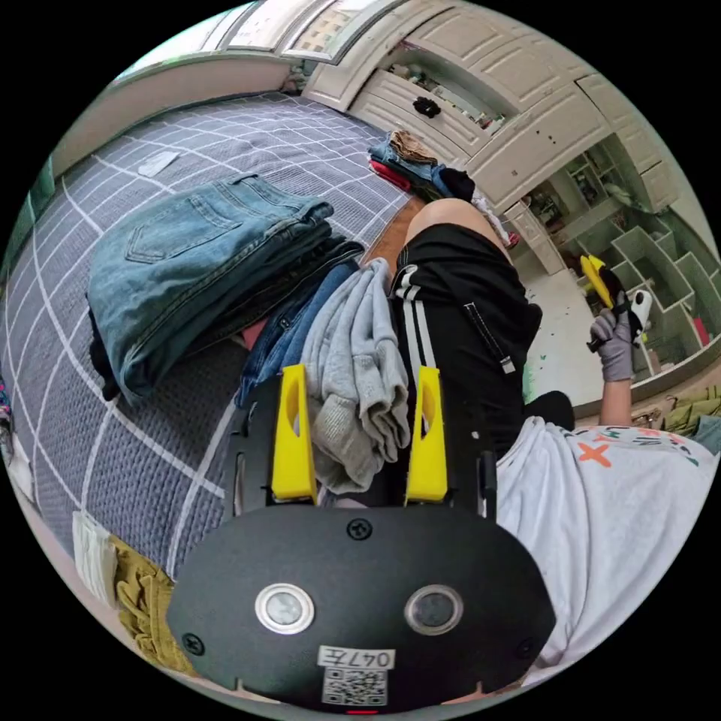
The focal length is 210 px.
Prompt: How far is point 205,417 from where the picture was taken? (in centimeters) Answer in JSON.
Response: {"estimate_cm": 32.0}

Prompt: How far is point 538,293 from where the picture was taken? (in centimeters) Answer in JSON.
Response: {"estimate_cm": 268.5}

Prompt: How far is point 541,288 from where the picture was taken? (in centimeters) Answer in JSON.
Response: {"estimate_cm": 264.8}

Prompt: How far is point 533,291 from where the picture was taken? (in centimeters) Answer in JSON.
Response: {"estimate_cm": 278.9}

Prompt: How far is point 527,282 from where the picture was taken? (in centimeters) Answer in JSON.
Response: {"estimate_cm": 297.6}

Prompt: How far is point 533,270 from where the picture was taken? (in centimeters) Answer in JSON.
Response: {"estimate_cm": 288.3}

